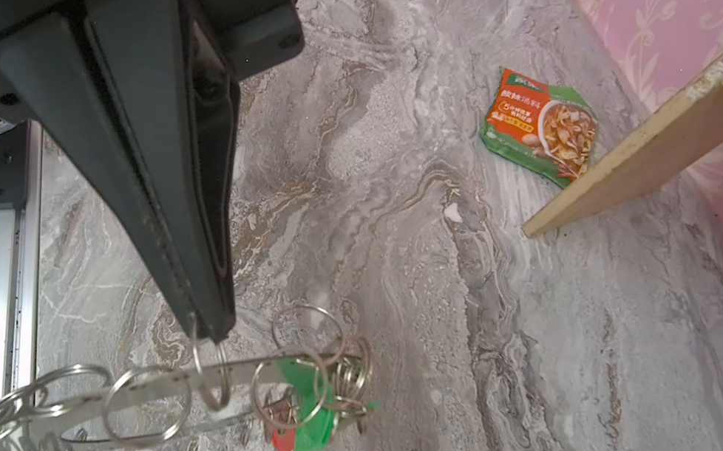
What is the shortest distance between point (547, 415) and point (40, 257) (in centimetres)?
43.7

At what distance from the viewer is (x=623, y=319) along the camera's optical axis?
21.17 inches

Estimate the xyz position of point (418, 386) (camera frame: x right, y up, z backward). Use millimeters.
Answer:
(42, -124, -428)

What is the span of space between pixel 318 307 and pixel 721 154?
525 millimetres

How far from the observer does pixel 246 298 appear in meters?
0.409

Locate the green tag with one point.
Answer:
(308,415)

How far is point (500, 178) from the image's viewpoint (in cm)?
57.7

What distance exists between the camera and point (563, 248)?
1.830 feet

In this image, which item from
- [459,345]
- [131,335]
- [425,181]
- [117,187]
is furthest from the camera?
[425,181]

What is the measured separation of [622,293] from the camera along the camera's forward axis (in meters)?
0.555

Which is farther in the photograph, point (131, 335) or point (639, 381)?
point (639, 381)

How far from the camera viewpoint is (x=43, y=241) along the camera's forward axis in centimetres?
36.6

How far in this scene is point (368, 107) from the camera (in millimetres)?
565

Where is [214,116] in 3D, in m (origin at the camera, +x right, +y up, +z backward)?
(-0.045, 0.031, -0.146)

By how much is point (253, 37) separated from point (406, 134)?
42.2 centimetres

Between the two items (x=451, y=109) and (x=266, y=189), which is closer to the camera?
(x=266, y=189)

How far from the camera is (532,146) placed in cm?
60.1

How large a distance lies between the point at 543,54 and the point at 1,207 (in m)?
0.659
